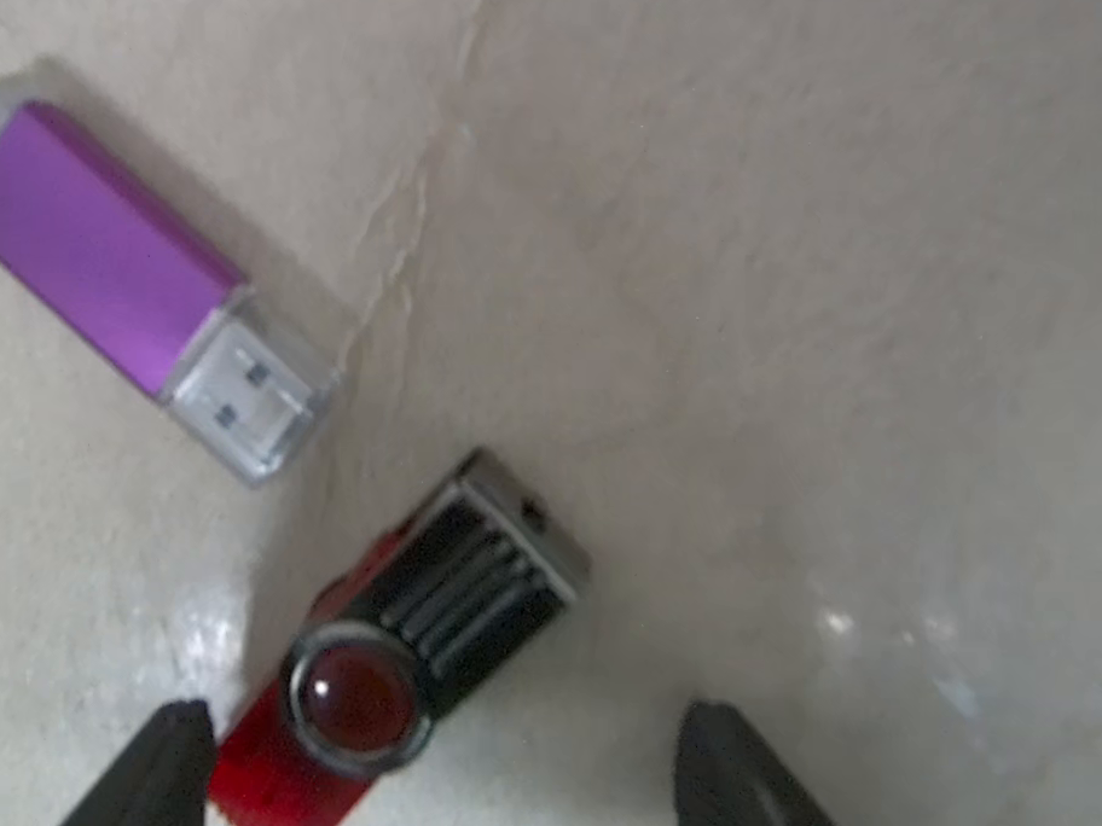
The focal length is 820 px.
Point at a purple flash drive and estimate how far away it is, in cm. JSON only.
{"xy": [40, 193], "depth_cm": 9.4}
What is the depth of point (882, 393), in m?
0.090
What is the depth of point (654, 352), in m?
0.093
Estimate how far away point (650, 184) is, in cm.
9.0
